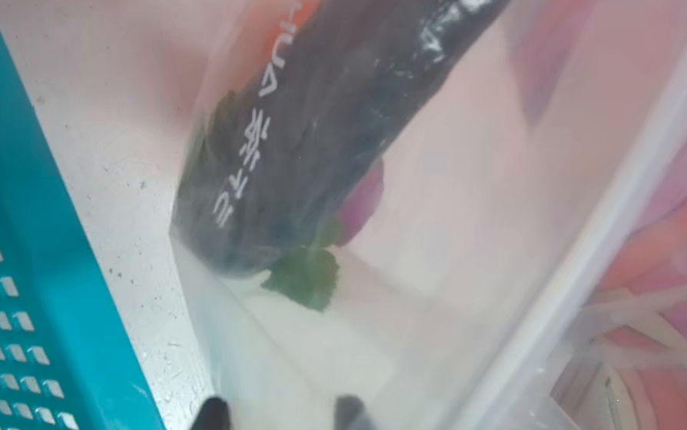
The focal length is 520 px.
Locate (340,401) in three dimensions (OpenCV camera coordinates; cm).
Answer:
(-0.4, 8.4, 27.1)

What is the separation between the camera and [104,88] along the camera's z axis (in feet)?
0.798

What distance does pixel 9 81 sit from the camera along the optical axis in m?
0.123

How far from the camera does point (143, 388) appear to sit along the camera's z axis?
0.507ft

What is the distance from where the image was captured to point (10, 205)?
0.412 ft

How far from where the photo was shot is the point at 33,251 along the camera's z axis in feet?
0.427

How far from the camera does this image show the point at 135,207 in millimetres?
257

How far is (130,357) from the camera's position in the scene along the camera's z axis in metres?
0.152

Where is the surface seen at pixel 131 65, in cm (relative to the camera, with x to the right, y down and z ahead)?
(-11.3, -7.4, 25.3)

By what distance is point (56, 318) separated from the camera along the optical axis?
13.6 cm

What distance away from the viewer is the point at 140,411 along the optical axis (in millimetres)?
154

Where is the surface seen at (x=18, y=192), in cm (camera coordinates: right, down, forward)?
(-8.6, -0.5, 12.7)
